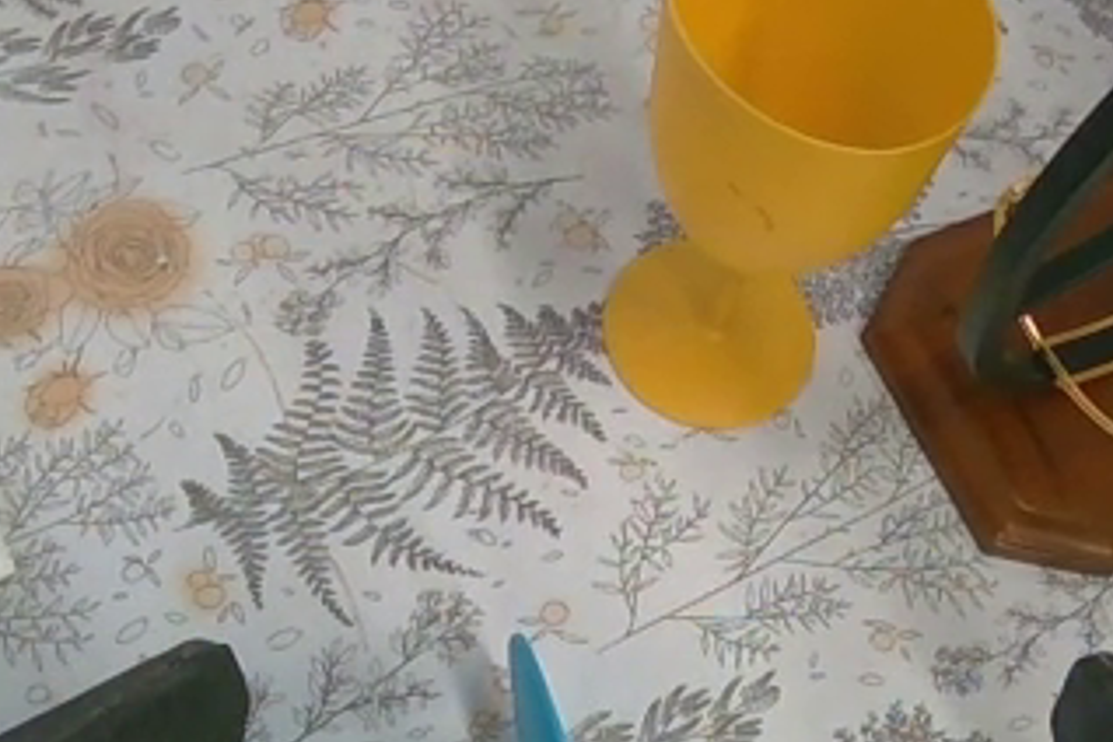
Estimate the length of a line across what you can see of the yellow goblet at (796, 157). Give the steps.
Actual span ≈ 7.0 cm
Endpoints: (653, 131), (925, 181)
Span in pixels = √((925 − 653)² + (181 − 131)²) = 277 px
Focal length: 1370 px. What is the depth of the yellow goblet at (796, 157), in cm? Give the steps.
Depth = focal length × actual span ÷ span in pixels = 1370 × 7.0 ÷ 277 = 34.6 cm
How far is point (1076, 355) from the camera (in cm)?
44.7
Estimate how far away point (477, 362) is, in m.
0.459
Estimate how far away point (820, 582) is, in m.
0.449
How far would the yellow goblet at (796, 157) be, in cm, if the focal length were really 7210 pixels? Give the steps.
Depth = focal length × actual span ÷ span in pixels = 7210 × 7.0 ÷ 277 = 182.2 cm
